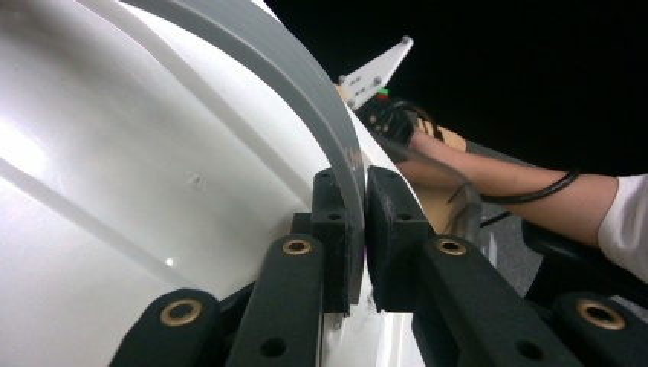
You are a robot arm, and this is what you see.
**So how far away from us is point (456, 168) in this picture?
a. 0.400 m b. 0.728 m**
a

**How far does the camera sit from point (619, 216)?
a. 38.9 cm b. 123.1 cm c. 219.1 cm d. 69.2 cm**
a

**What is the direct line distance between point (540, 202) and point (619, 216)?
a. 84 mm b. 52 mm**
a

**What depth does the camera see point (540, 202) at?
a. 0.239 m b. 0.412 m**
b

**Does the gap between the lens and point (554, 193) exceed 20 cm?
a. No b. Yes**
b

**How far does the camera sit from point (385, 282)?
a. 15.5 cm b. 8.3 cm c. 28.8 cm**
b

